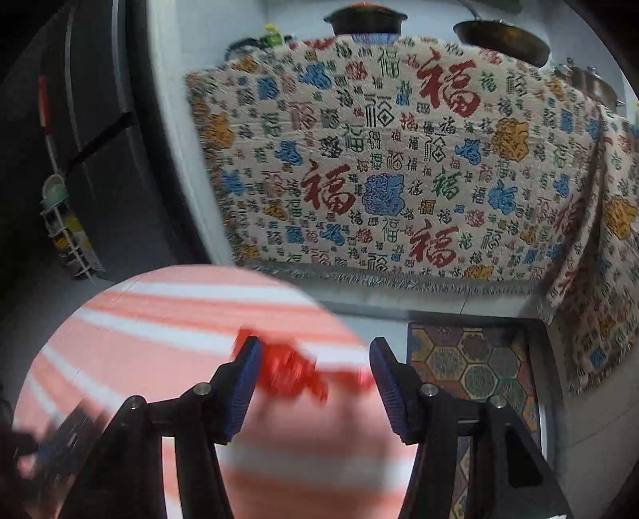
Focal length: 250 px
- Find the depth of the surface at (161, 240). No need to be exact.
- 661 millimeters
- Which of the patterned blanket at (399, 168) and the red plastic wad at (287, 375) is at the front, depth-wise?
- the red plastic wad
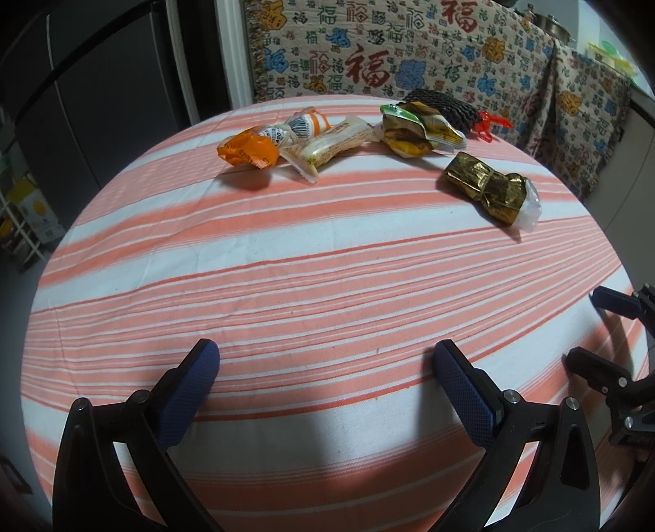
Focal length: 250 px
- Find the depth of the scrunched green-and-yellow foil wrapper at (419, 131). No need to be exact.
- 187 millimeters
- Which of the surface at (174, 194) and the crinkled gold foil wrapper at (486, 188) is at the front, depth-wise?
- the crinkled gold foil wrapper at (486, 188)
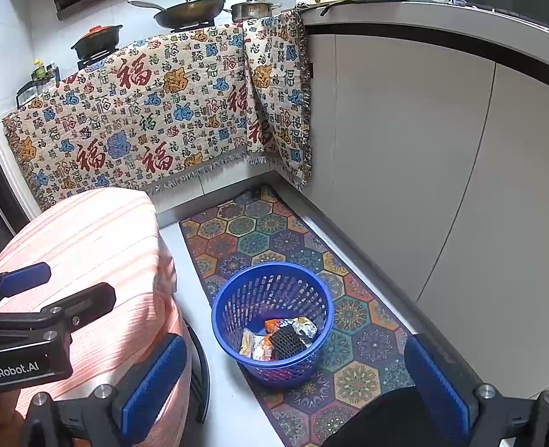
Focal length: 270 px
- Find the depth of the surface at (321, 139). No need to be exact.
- 793 millimeters
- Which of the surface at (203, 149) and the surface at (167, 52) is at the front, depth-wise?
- the surface at (167, 52)
